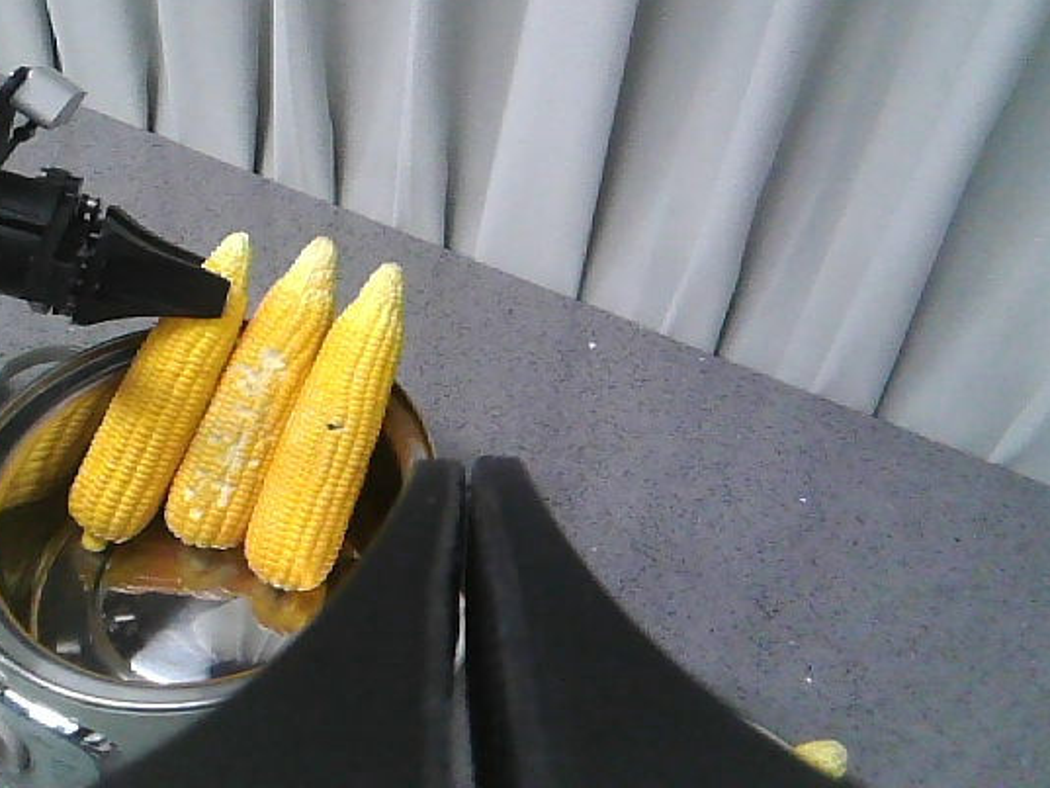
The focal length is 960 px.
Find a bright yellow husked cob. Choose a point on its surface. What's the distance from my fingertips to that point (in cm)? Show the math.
Where the fingertips would meet: at (467, 525), depth ≈ 12.0 cm
Bright yellow husked cob: at (212, 495), depth ≈ 51.5 cm
Ahead = object depth − fingertip depth = 51.5 − 12.0 = 39.5 cm
Right of the fingertips ≈ -13.6 cm
Down from the fingertips ≈ 8.2 cm
Total distance = √(ahead² + right² + down²) = √(39.5² + (-13.6)² + 8.2²) = 42.6 cm
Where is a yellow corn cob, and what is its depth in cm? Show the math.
Position in the image: (311, 480)
Opposite edges: (275, 586), (390, 264)
Span in pixels = √((390 − 275)² + (586 − 264)²) = 342 px
Actual span ≈ 17.9 cm
Distance = focal length × actual span / span in pixels = 960 × 17.9 / 342 = 50.2 cm
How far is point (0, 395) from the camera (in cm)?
54.0
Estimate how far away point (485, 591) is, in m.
0.090
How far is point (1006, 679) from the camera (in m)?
0.581
